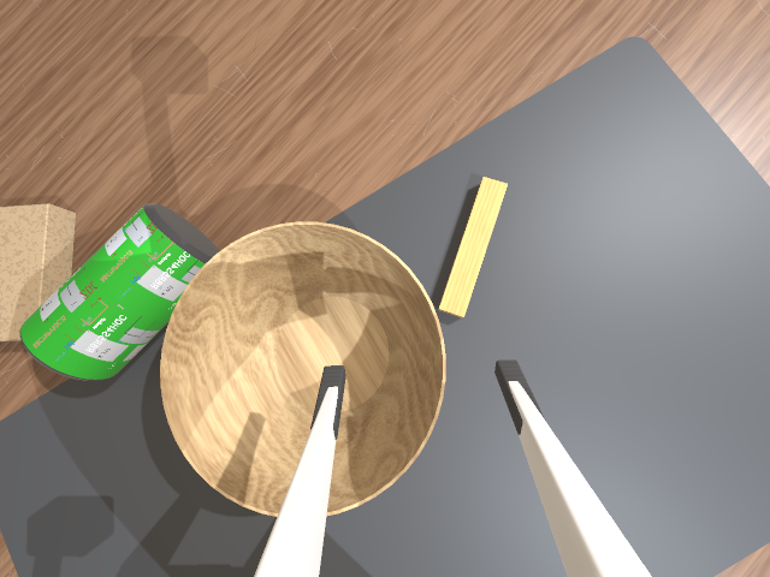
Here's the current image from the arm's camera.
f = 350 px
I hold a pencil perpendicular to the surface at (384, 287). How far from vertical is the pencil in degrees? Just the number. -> 66
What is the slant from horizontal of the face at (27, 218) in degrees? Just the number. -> 0
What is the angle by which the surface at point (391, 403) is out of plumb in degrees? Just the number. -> 26
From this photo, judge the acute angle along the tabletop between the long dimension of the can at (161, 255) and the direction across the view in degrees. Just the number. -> 45
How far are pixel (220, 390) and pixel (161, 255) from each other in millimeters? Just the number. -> 96
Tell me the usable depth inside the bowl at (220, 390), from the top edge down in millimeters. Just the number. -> 81
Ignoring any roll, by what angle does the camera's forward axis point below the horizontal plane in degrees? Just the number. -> 82
